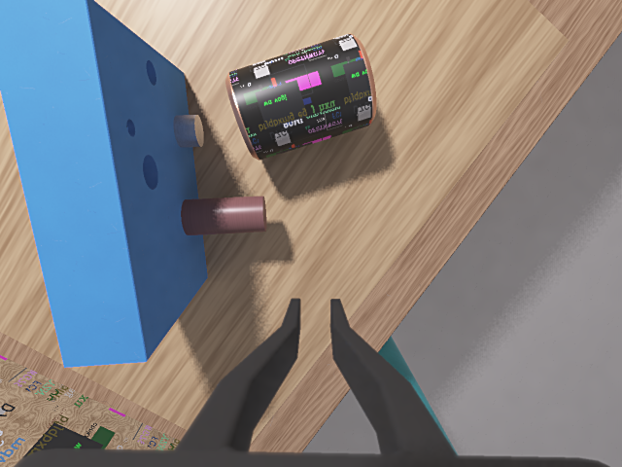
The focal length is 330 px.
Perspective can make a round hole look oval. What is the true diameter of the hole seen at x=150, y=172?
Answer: 2.3 centimetres
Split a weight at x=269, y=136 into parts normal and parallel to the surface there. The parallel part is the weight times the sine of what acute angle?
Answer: 39 deg
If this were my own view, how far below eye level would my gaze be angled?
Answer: 77 deg
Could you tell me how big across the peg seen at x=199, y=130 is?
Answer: 2.7 centimetres
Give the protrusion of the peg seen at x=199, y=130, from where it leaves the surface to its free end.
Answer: 1.7 centimetres
